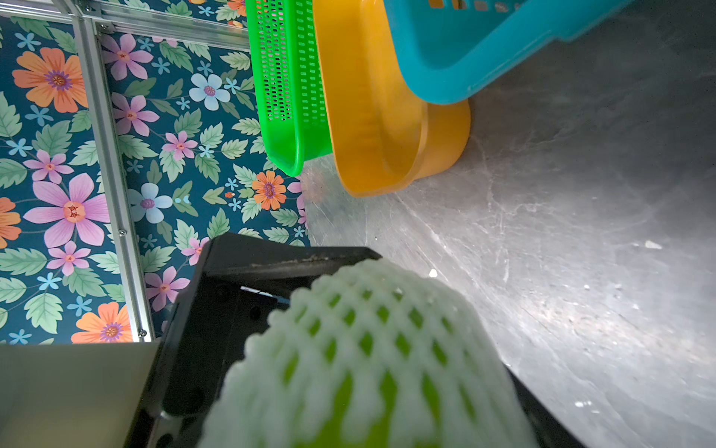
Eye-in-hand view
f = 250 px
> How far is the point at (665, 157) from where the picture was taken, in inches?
Approximately 4.9 inches.
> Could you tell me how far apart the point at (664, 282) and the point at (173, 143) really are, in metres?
Somewhere around 0.831 metres.
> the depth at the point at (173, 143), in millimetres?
619 millimetres.
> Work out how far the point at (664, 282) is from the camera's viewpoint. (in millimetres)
The point at (664, 282) sits about 132 millimetres away.
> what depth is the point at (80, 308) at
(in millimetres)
About 534 millimetres.
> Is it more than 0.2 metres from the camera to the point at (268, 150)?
yes
